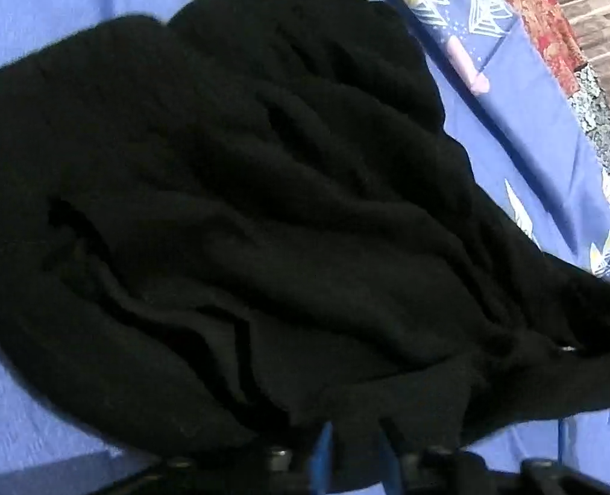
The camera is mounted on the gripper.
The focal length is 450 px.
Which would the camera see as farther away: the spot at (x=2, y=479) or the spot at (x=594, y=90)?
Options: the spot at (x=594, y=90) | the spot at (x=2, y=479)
the spot at (x=594, y=90)
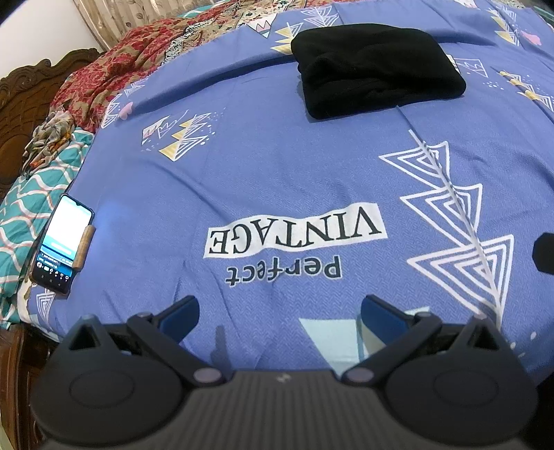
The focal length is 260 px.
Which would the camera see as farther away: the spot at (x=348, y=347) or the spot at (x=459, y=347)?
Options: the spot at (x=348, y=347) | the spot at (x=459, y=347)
the spot at (x=348, y=347)
